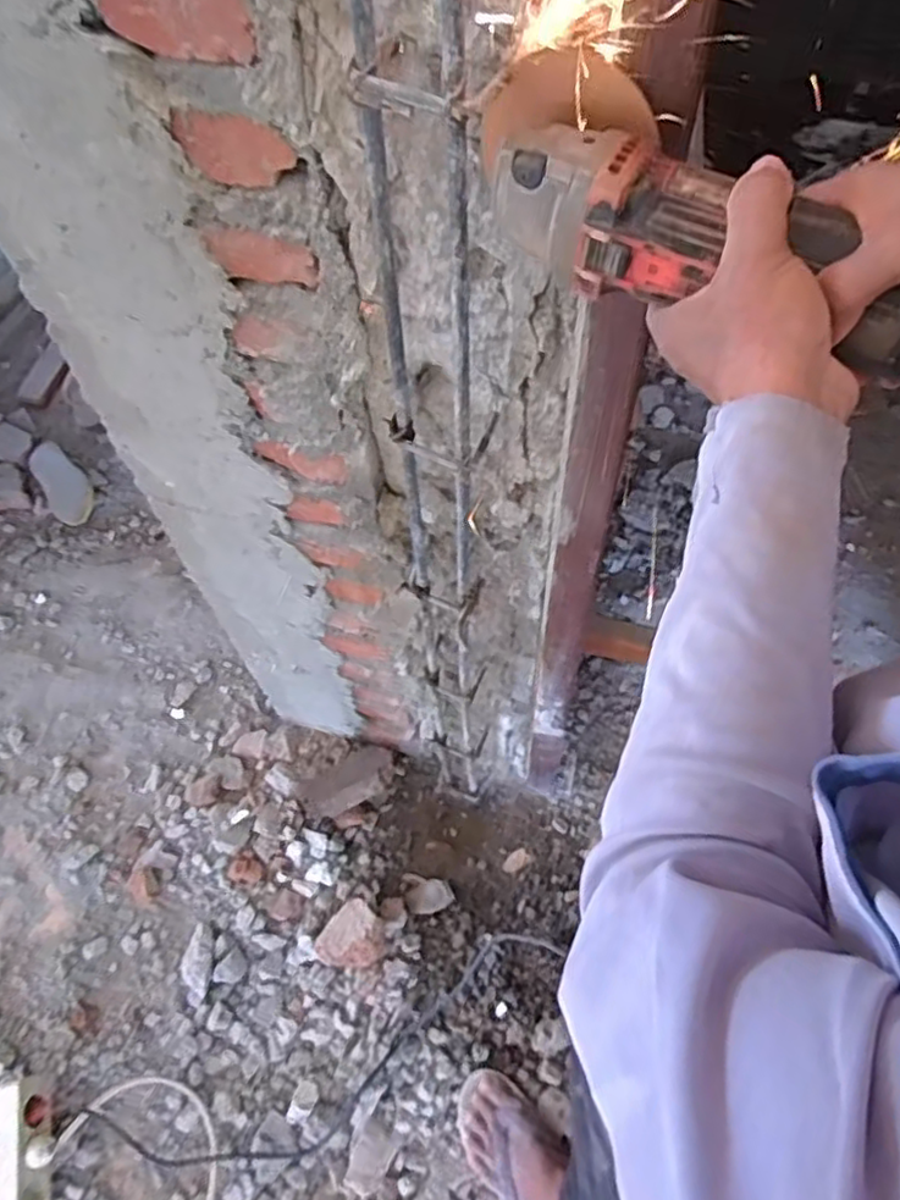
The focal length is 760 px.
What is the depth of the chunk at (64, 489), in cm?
165.1
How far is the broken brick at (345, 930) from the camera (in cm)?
111.3
